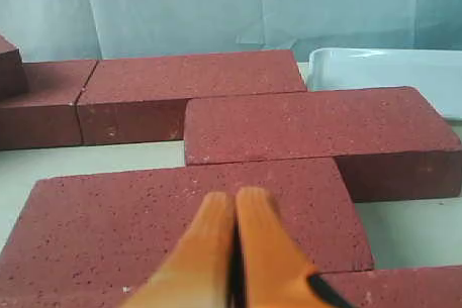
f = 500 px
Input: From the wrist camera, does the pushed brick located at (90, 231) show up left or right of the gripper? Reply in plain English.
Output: Measured against the claw, the pushed brick located at (90, 231) lies left.
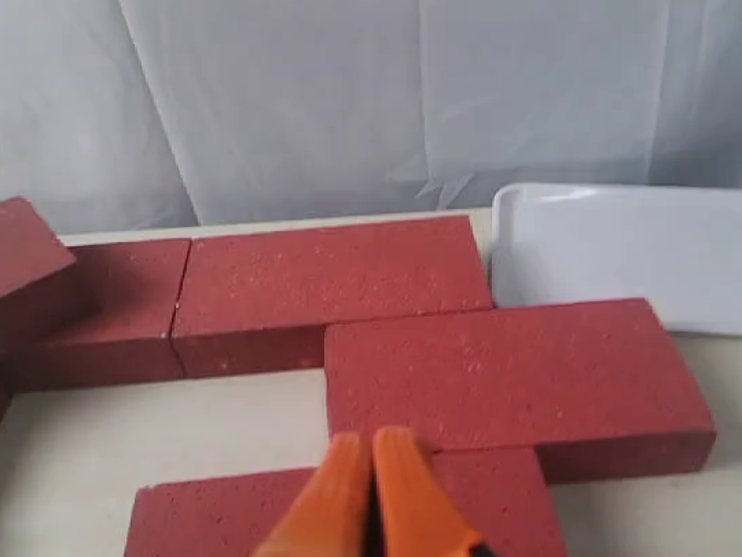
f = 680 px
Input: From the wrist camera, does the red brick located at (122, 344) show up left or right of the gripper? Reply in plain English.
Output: Measured against the claw, the red brick located at (122, 344) lies left.
